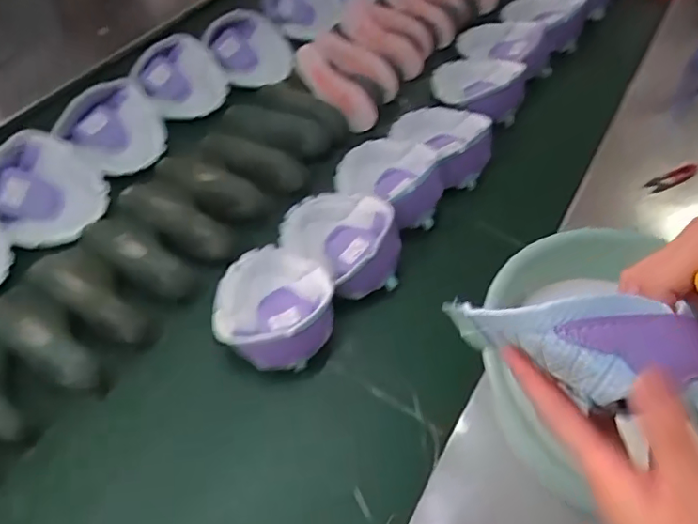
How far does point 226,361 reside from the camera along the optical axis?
0.646 metres

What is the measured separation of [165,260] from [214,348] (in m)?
0.124

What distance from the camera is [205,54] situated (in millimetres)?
887

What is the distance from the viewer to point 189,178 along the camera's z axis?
0.742 m

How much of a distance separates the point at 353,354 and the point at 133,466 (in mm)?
267

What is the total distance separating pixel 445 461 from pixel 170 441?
0.975 ft

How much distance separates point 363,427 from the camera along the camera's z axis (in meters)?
0.625

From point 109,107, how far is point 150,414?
1.493 feet

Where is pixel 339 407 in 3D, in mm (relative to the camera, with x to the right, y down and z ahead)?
(-11, 167, 634)

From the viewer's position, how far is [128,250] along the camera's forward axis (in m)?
0.674

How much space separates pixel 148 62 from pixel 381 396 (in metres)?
0.630

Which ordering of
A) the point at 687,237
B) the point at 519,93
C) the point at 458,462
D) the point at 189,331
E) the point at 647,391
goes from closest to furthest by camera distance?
the point at 647,391
the point at 687,237
the point at 458,462
the point at 189,331
the point at 519,93

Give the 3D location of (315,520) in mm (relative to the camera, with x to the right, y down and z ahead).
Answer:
(-35, 268, 571)

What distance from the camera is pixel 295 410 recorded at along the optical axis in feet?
2.073

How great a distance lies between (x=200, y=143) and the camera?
79.6 centimetres

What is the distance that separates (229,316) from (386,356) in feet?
0.649

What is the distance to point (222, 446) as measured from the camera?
0.609 metres

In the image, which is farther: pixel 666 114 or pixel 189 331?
pixel 666 114

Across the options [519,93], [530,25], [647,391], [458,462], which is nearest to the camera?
[647,391]

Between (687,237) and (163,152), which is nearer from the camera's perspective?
(687,237)

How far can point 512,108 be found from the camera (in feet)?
3.015

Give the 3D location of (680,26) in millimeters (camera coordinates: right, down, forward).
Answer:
(672, -477, 1120)
